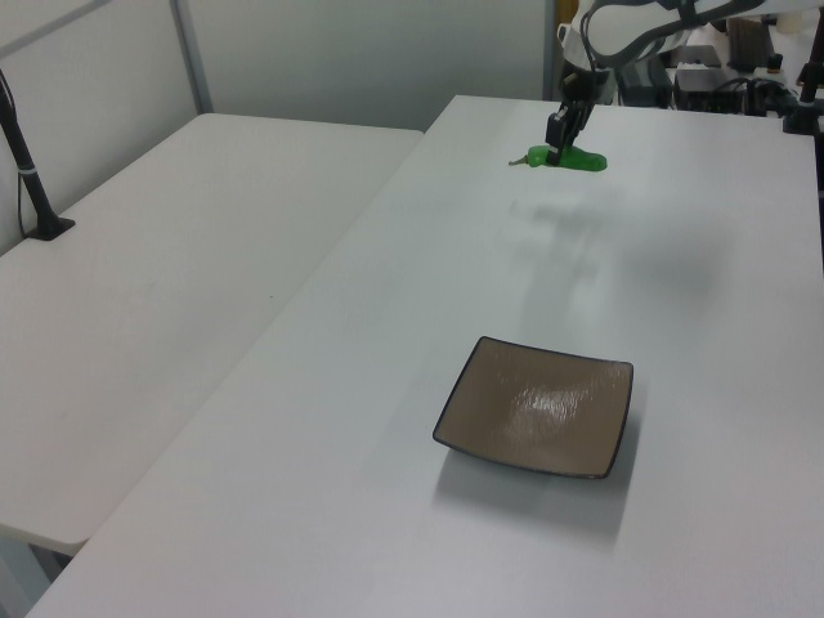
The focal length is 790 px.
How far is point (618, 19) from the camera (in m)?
1.070
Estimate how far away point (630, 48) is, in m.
1.081
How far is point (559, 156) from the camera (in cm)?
136.0
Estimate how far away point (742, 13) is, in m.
0.994
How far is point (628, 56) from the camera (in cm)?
109.2
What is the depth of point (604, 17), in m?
1.082
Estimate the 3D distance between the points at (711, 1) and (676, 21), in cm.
4.9
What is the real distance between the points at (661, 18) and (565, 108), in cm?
27.3
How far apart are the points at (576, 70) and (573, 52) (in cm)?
4.1
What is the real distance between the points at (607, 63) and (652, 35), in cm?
8.1
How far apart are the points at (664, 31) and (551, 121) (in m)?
0.275
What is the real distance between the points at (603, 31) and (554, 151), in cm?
28.9
